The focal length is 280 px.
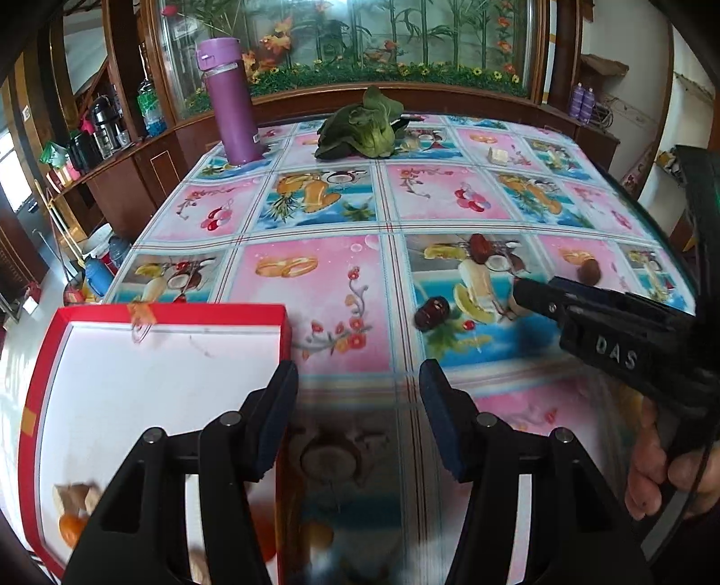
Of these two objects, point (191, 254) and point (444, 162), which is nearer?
point (191, 254)

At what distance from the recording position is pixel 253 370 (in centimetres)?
16.3

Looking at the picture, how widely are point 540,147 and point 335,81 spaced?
95.5cm

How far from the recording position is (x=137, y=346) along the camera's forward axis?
167 mm

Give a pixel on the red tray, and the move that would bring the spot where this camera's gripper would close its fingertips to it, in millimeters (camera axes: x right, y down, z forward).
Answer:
(171, 311), offset (-130, -25, 33)

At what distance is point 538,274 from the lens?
206 millimetres

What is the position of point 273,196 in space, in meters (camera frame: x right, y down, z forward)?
(-0.097, -0.116, 0.298)

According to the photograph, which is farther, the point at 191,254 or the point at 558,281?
the point at 191,254

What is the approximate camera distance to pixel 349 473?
0.414ft

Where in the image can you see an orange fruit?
[72,529]

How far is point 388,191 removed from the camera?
11.35 inches

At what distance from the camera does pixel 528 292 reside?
0.15 meters

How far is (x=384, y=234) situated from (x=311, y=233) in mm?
66

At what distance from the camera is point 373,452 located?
133mm

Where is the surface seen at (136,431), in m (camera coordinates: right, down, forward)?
(-0.150, 0.091, 0.126)

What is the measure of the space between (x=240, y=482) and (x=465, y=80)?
1.47 metres

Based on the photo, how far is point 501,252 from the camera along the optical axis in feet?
0.73

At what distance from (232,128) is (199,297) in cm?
29.0

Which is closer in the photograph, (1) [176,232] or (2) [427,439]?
(2) [427,439]
